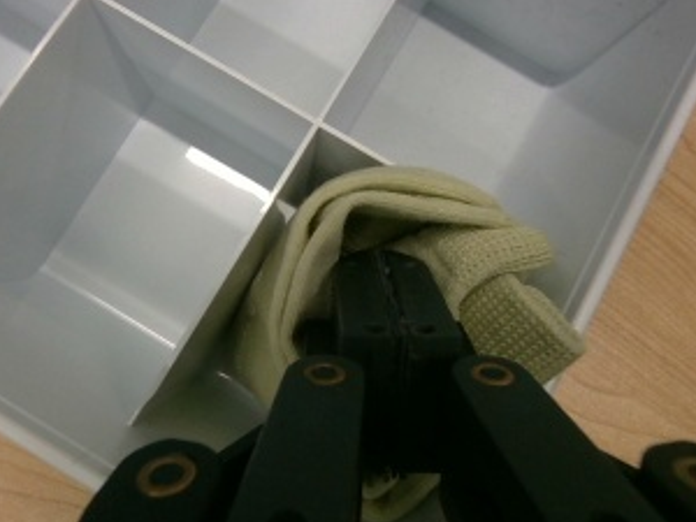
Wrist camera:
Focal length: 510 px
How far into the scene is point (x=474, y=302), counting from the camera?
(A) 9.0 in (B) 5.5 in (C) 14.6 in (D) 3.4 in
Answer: D
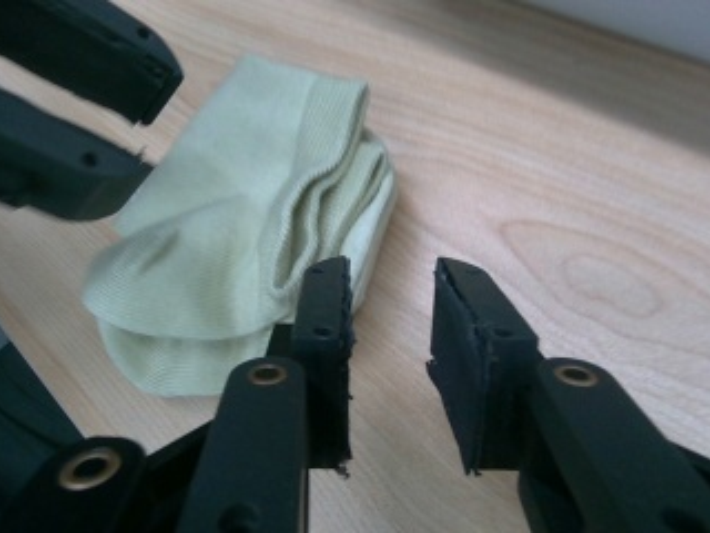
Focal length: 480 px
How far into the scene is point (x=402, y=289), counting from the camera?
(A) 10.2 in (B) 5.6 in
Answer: B
